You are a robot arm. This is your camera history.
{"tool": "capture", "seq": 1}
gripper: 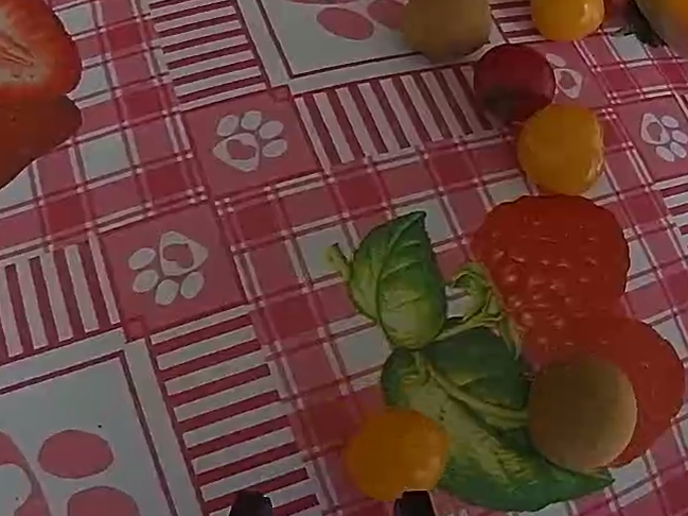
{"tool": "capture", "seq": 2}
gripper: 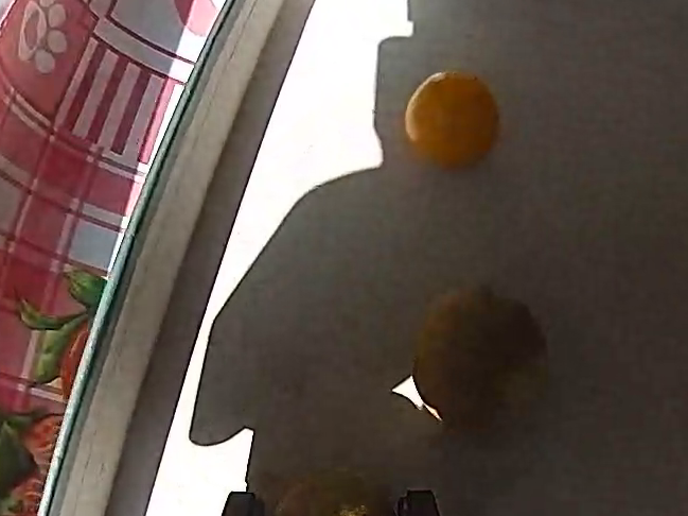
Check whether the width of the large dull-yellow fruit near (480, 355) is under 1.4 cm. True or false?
False
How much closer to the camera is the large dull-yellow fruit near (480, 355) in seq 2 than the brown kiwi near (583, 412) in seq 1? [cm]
2.0 cm
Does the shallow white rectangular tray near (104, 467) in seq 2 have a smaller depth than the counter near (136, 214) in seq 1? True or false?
True
